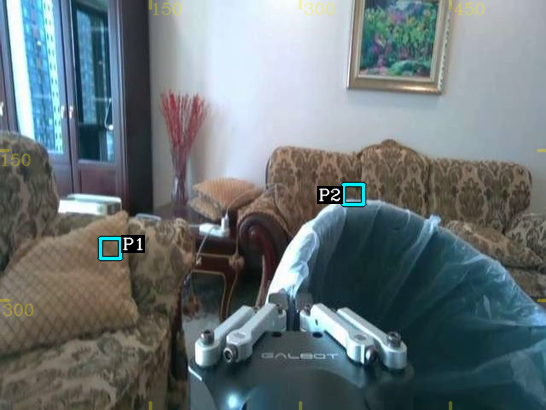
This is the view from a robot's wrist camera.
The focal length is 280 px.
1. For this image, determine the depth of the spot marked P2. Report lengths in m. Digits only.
2.14
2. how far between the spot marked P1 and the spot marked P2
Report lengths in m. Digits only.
1.64
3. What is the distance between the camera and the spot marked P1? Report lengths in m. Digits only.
1.14
